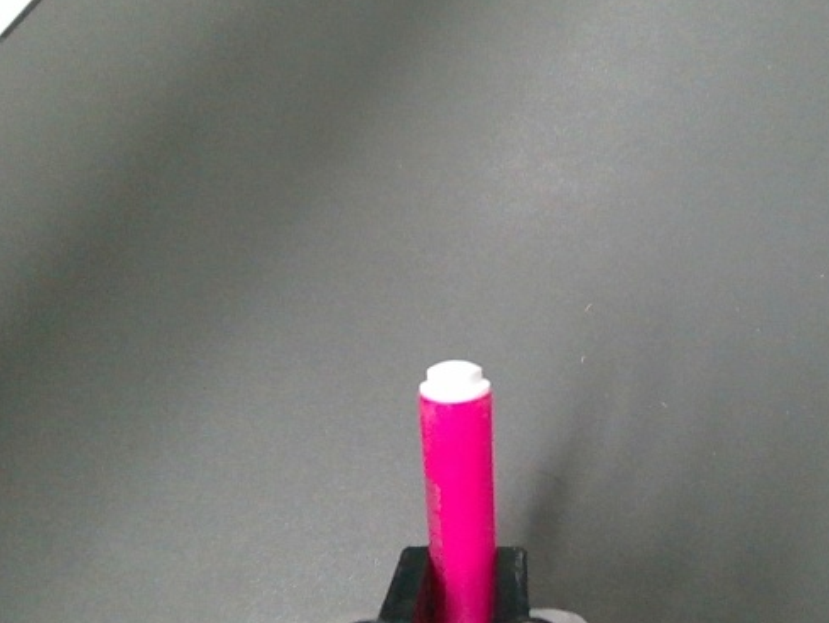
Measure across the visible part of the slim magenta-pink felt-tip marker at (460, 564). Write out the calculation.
Actual size ≈ 1.4 cm
Opposite edges: (431, 565), (494, 563)
Size in pixels = sqrt((494 - 431)^2 + (565 - 563)^2) = 63 px
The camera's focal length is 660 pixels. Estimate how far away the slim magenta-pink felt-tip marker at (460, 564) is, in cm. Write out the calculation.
Depth = focal length * actual size / size in pixels = 660 * 1.4 / 63 = 14.7 cm
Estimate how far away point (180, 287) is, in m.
0.29
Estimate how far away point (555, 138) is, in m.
0.31
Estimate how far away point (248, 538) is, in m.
0.29
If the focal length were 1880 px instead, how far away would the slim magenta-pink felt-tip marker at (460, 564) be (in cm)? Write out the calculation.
Depth = focal length * actual size / size in pixels = 1880 * 1.4 / 63 = 41.8 cm
